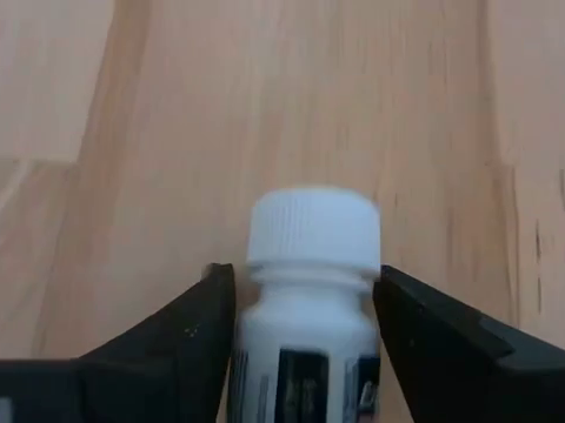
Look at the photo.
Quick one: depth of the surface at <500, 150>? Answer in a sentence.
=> Measured from the camera, the surface at <500, 150> is 13 cm away.
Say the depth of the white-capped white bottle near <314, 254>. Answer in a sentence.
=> The white-capped white bottle near <314, 254> lies at roughly 8 cm from the camera.
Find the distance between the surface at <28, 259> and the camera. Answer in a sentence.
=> The camera is separated from the surface at <28, 259> by 11 cm.
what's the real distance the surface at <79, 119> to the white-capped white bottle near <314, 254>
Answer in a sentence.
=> The distance of the surface at <79, 119> from the white-capped white bottle near <314, 254> is about 9 cm.
